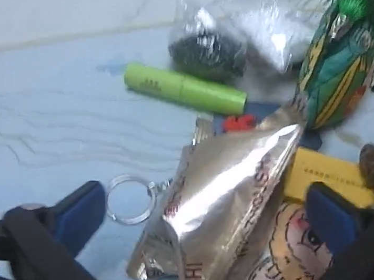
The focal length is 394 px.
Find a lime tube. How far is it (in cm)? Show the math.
Pixel: (185, 90)
Edge pixels: (123, 73), (244, 108)
Apparent size = sqrt((244 - 123)**2 + (108 - 73)**2) = 126 px
True size ~ 8.2 cm
Distance = focal length * true size / apparent size = 394 * 8.2 / 126 = 25.6 cm
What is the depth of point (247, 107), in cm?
25.6
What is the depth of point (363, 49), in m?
0.217
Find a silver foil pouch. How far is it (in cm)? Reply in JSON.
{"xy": [227, 200], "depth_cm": 14.7}
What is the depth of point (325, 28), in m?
0.219
